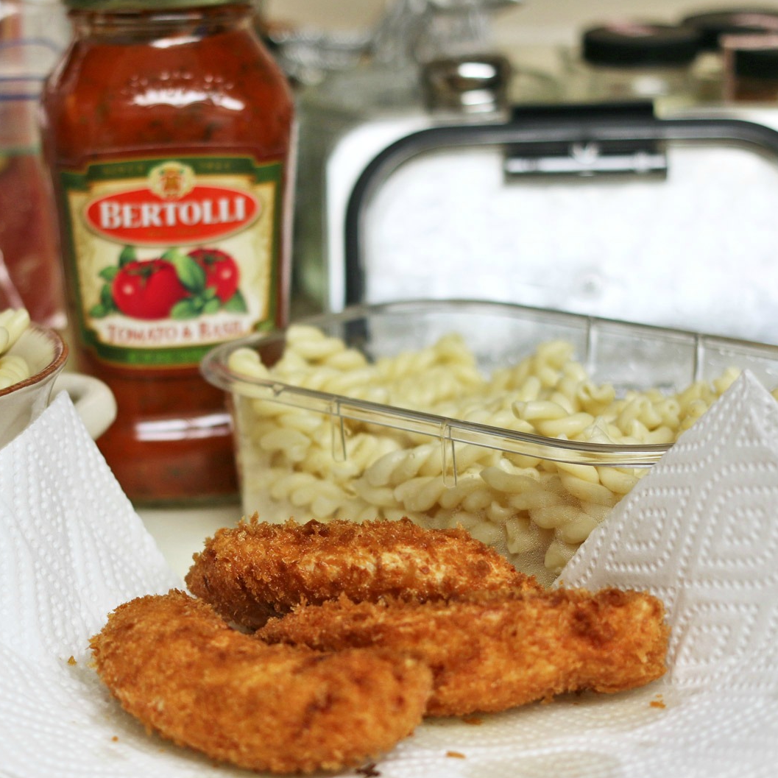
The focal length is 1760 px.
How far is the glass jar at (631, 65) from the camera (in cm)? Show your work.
Endpoints: (580, 55), (697, 55)
True size ≈ 5.2 cm
Apparent size = 697 − 580 = 117 px
Depth = focal length × true size / apparent size = 1760 × 5.2 / 117 = 78.2 cm
